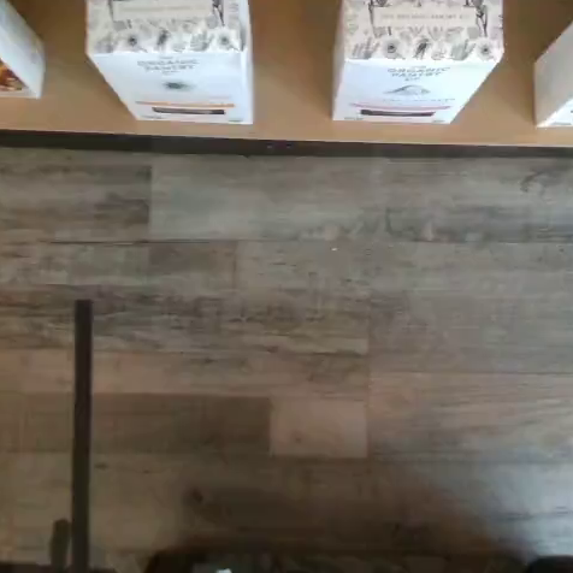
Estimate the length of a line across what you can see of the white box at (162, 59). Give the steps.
Actual size ≈ 12.5 cm
Endpoints: (92, 59), (250, 59)
Size in pixels = 250 − 92 = 158 px
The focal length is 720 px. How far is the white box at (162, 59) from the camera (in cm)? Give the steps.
Depth = focal length × actual size ÷ size in pixels = 720 × 12.5 ÷ 158 = 57.0 cm
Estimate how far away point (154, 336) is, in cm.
80.5
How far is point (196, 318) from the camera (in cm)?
80.5
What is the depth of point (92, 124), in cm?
74.6
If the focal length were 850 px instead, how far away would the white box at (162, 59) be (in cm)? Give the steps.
Depth = focal length × actual size ÷ size in pixels = 850 × 12.5 ÷ 158 = 67.2 cm
